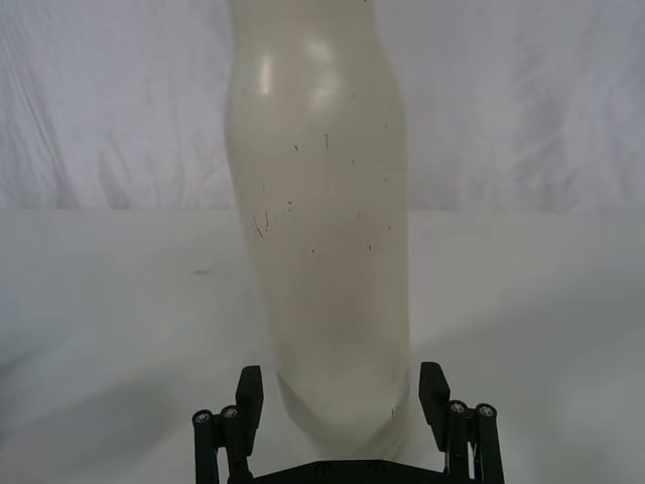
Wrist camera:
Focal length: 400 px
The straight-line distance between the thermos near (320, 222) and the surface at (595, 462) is 176 millimeters.
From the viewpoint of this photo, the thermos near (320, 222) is 127 millimeters away.
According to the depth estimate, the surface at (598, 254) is 350 millimeters from the camera.
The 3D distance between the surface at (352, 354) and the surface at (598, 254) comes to 308 millimeters.
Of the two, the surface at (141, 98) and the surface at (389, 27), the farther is the surface at (141, 98).
